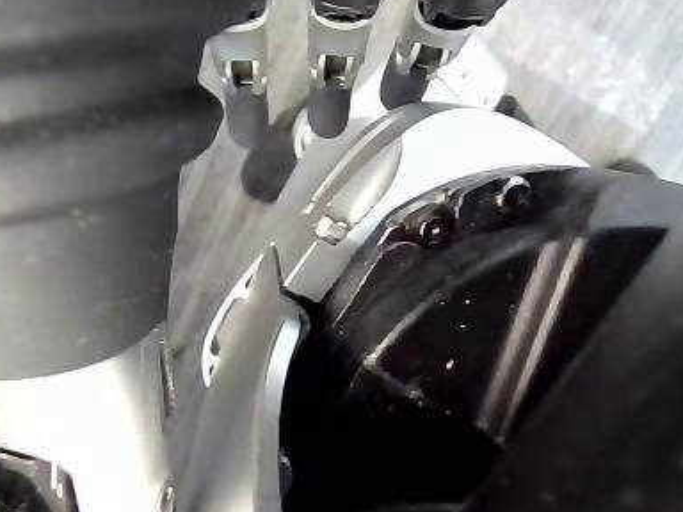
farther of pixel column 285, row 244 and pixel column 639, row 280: Pixel column 285, row 244
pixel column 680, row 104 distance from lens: 59.1 cm
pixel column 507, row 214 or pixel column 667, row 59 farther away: Pixel column 667, row 59
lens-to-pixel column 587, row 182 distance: 13.8 cm
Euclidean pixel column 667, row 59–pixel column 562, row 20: 11.4 cm
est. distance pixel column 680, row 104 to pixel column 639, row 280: 62.0 cm
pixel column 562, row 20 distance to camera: 55.5 cm
